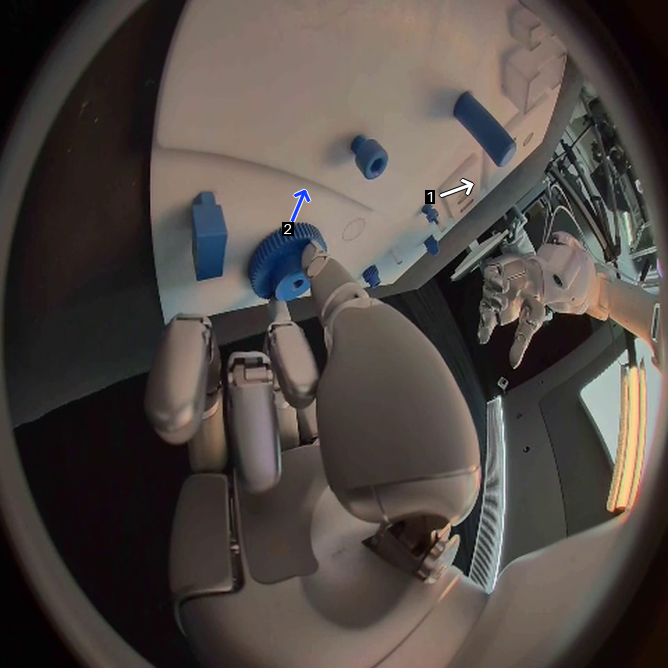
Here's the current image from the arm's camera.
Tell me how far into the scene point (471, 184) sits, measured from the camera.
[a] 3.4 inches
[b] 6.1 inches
b
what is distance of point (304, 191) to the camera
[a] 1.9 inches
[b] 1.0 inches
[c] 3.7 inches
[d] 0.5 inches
c
